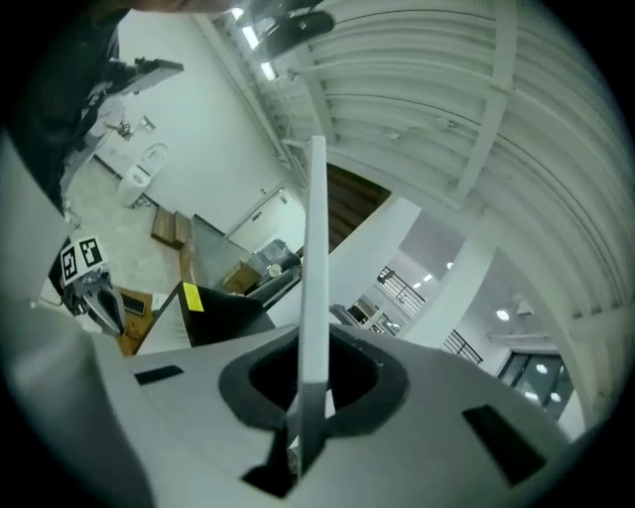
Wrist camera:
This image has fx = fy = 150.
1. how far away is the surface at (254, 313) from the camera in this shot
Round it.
0.5 m
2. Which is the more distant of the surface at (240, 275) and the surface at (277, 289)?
the surface at (240, 275)
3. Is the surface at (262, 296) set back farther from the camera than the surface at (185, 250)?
no
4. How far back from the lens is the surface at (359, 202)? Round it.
2.2 m
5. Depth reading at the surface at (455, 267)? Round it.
0.9 m
